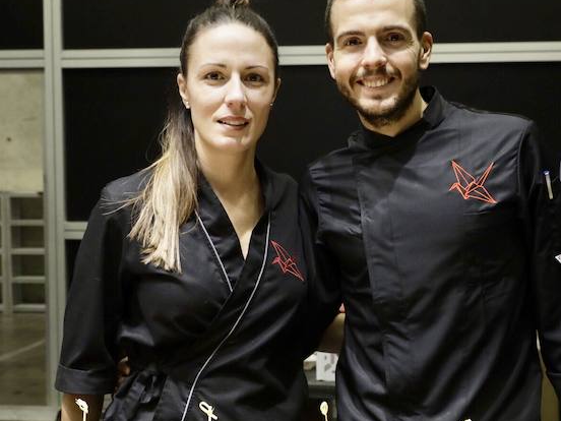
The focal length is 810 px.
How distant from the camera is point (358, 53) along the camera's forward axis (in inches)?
69.9

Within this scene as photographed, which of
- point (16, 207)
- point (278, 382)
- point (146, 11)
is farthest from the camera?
point (16, 207)

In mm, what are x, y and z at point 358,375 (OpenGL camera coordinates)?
(177, -376, -1820)

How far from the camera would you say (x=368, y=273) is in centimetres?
182

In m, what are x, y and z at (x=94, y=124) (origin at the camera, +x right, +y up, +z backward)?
(-1.01, 0.47, -4.42)

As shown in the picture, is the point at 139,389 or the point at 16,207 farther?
the point at 16,207

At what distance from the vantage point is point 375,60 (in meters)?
1.74

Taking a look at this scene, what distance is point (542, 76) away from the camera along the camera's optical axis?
4.14 m

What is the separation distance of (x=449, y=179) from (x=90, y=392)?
3.06 feet

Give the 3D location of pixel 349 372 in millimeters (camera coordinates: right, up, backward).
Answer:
(160, -378, -1864)

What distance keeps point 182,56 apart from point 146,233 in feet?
1.45

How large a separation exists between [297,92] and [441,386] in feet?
9.00

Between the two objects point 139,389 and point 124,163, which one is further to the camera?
point 124,163

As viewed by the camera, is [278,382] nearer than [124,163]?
Yes

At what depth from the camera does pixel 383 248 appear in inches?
71.1

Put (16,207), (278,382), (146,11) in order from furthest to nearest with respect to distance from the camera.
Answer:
(16,207)
(146,11)
(278,382)

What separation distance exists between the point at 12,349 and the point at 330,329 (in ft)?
19.8

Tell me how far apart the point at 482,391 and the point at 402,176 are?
51 cm

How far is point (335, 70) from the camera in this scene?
1820 mm

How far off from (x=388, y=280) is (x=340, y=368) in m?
0.27

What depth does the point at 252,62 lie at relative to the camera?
185cm

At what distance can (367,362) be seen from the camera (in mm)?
1821

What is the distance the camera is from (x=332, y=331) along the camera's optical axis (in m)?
2.04
